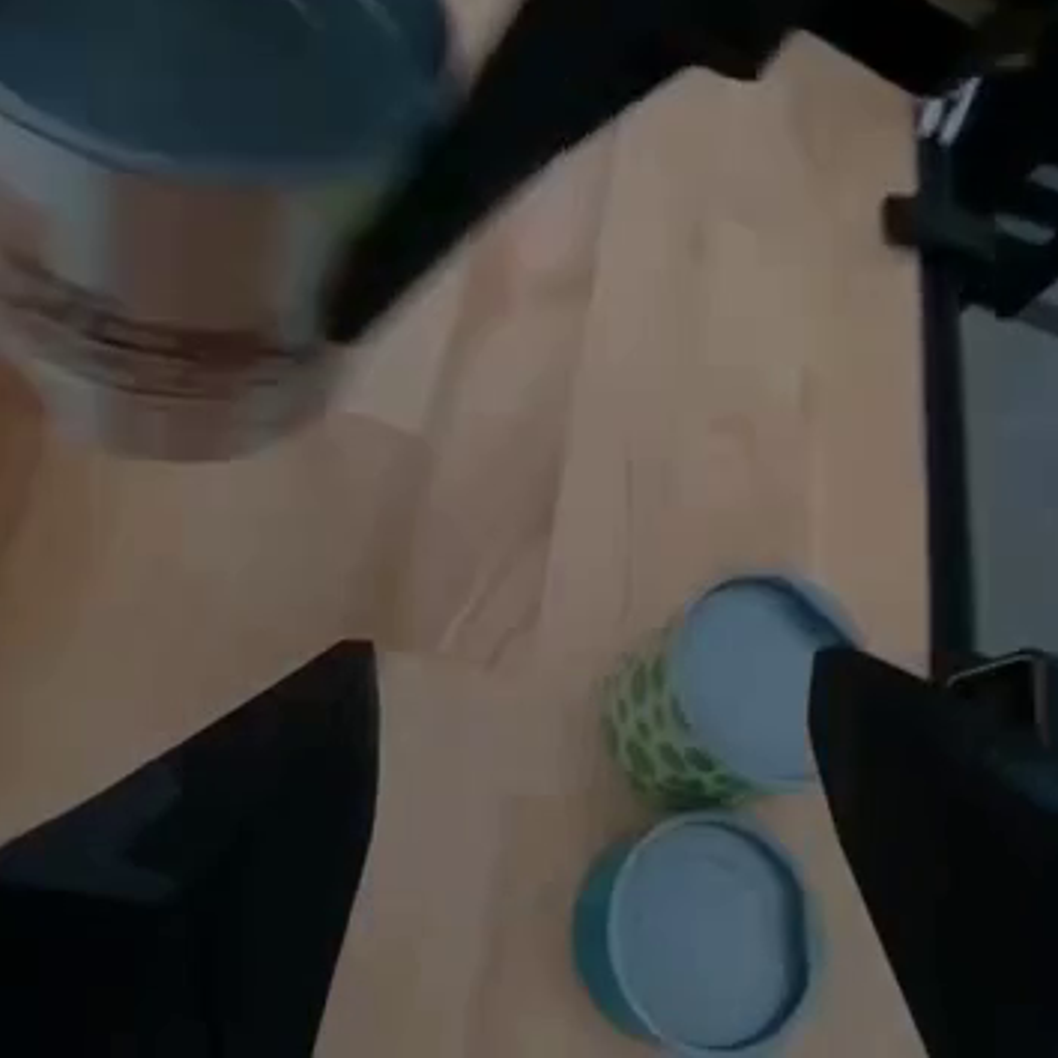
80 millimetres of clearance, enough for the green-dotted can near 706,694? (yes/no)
Yes

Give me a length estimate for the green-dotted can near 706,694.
80 millimetres

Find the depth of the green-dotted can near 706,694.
270 millimetres

